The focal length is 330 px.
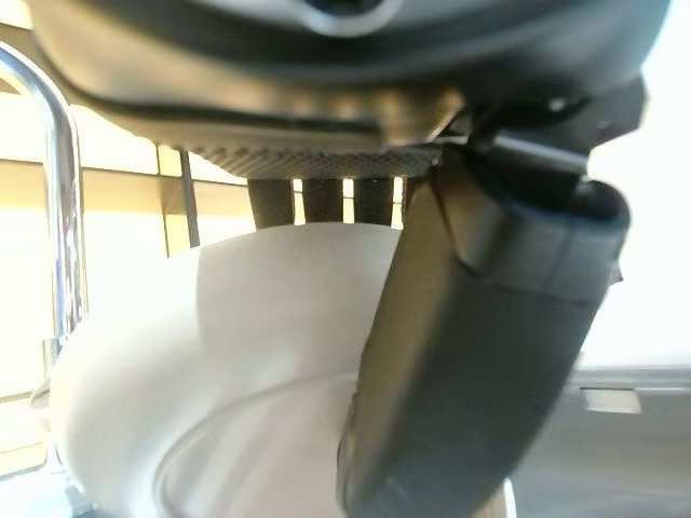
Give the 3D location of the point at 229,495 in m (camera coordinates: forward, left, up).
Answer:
(0.119, 0.047, -0.079)

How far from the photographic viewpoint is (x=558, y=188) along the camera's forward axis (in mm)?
52

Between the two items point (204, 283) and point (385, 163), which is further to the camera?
point (204, 283)

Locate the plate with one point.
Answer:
(217, 357)

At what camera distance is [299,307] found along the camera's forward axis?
0.103 m

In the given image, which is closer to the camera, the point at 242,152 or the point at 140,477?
the point at 242,152

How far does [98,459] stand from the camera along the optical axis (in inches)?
4.37

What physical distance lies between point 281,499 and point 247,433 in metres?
0.032

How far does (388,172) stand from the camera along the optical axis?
3.31 inches

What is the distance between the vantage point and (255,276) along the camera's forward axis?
10.4 cm

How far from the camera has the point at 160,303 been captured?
10.4cm

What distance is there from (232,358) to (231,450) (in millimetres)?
33

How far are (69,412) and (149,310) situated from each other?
0.046 metres

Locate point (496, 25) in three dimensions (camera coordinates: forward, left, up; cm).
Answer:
(4.2, -1.7, 3.2)

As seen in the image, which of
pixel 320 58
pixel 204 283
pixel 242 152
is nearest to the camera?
pixel 320 58

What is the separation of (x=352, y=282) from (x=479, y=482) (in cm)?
6.1

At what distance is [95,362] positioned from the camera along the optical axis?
107 mm

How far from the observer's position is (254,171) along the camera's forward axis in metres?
0.082
